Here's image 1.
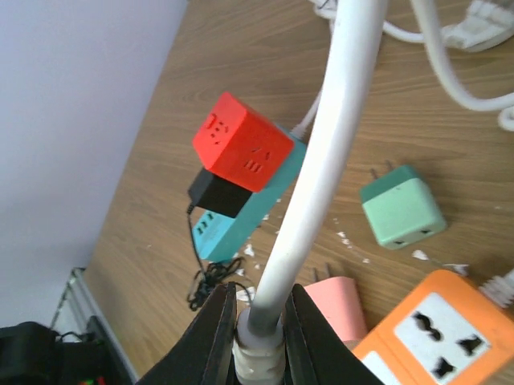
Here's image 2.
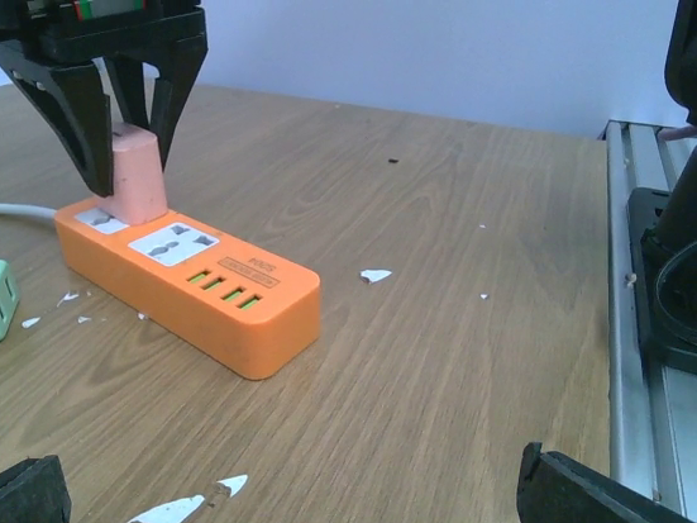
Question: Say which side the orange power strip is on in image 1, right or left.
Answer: right

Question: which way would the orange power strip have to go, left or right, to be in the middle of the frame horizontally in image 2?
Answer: right

